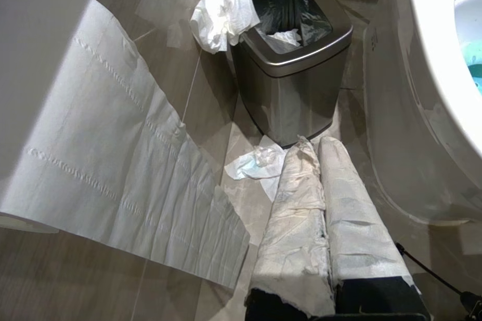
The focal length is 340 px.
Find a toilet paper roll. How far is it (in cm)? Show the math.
Location: (76, 157)
Endpoints: (71, 232), (129, 39)
Size in the image = √((129 − 71)² + (232 − 39)²) = 202 px
Real size ≈ 10.4 cm
Depth = focal length × real size ÷ size in the image = 340 × 10.4 ÷ 202 = 17.5 cm
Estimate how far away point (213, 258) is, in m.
0.43
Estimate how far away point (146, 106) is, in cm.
20.9
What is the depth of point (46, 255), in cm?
26.8
